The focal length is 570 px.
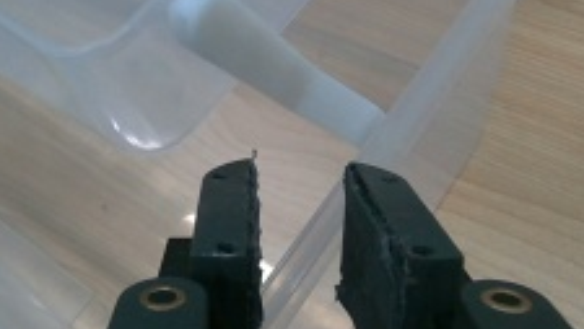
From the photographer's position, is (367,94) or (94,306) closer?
(94,306)

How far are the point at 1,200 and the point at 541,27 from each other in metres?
0.256

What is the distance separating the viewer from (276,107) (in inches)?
10.03

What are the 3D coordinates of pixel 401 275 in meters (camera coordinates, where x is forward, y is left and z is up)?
(0.075, -0.014, -0.015)

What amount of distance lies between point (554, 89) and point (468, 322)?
196 mm

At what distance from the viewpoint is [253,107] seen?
257 millimetres

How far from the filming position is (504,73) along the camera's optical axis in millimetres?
246

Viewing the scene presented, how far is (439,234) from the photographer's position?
0.080m

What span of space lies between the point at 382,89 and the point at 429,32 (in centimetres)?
3.9

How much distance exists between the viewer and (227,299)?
0.247 feet

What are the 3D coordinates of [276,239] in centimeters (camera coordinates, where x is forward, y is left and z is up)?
(21.9, 0.6, -2.9)

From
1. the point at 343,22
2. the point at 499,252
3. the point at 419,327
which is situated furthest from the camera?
the point at 343,22

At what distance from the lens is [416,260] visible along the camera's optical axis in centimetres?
7.3

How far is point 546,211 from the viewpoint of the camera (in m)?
0.210

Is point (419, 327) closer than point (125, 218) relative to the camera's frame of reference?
Yes

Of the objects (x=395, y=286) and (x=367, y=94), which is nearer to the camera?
(x=395, y=286)

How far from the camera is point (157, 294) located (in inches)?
2.79

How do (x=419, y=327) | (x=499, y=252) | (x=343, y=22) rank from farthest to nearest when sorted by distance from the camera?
(x=343, y=22), (x=499, y=252), (x=419, y=327)

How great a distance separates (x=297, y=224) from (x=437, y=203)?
54 mm

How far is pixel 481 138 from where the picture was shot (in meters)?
0.231

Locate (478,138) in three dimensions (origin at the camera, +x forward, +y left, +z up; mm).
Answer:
(227, -73, 10)
